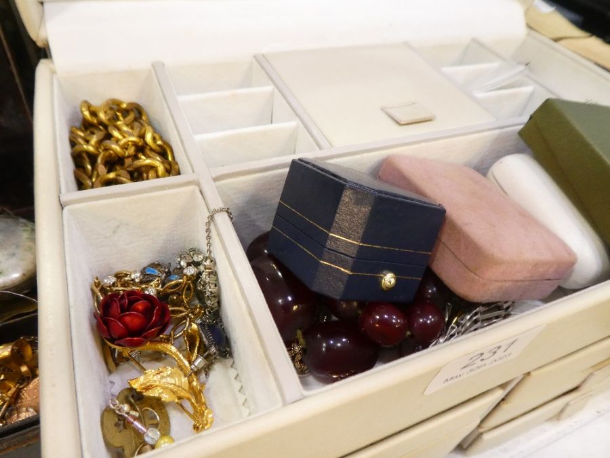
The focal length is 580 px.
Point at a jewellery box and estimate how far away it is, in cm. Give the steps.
Position in the image: (483, 234)
Edge pixels: (392, 155), (550, 292)
Apparent span = sqrt((550 - 392)^2 + (292 - 155)^2) = 209 px
Actual span: about 7.9 cm
Distance from the camera = focal length * actual span / apparent span = 580 * 7.9 / 209 = 21.9 cm
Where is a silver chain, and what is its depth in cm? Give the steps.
Position in the image: (211, 262)
Edge pixels: (209, 309), (215, 208)
Apparent span = sqrt((215 - 209)^2 + (309 - 208)^2) = 101 px
Actual span: about 3.9 cm
Distance from the camera = focal length * actual span / apparent span = 580 * 3.9 / 101 = 22.4 cm
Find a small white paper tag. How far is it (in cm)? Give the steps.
Position in the image: (482, 359)
Edge pixels: (423, 392), (544, 326)
Apparent span = sqrt((544 - 423)^2 + (392 - 326)^2) = 138 px
Actual span: about 4.7 cm
Distance from the camera = focal length * actual span / apparent span = 580 * 4.7 / 138 = 19.8 cm
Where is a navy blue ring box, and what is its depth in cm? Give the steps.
Position in the image: (353, 233)
Edge pixels: (277, 206), (428, 259)
Apparent span = sqrt((428 - 277)^2 + (259 - 206)^2) = 160 px
Actual span: about 5.6 cm
Distance from the camera = focal length * actual span / apparent span = 580 * 5.6 / 160 = 20.3 cm
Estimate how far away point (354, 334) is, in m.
0.21
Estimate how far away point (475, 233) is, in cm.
21.1
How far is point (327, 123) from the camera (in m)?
0.27
